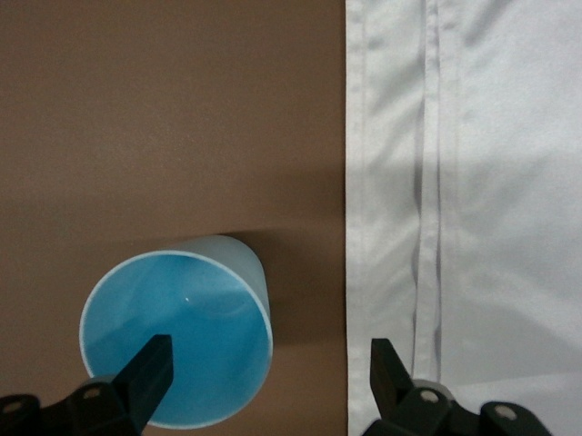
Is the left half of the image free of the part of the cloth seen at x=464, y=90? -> yes
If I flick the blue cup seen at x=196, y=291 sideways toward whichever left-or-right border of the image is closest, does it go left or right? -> left
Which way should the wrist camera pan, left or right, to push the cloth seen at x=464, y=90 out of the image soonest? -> left
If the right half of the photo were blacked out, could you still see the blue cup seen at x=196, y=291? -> yes
